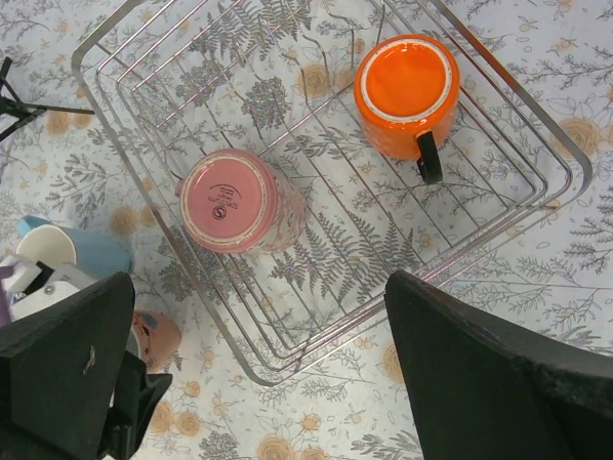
Query: In a coordinate system for this image where y increases upward, would the handle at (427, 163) get a lower y value than the bright orange mug at (406, 83)?
[A] yes
[B] no
Result: A
Query: If the gripper's shell got scuffed by the handle, which side, left or right in the camera's view, would the scuff most likely be on?
[A] left
[B] right
Result: B
Query: For 'the gripper does not have the handle on its ___ side' to be accurate in the camera view, which word goes in the blank, left or right?
[A] right
[B] left
Result: B
Query: From the camera's view, is it untrue that the light blue mug at (56, 245) is not to the left of the bright orange mug at (406, 83)?
[A] no
[B] yes
Result: B
Query: To push the light blue mug at (56, 245) away from the bright orange mug at (406, 83), should I put my hand on the right or left side of the light blue mug at (56, 245), as seen from the camera?
[A] left
[B] right
Result: B
Query: If a banner gradually covered the image from the top down, which of the bright orange mug at (406, 83) or the light blue mug at (56, 245) would be hidden first?
[A] the bright orange mug
[B] the light blue mug
Result: A
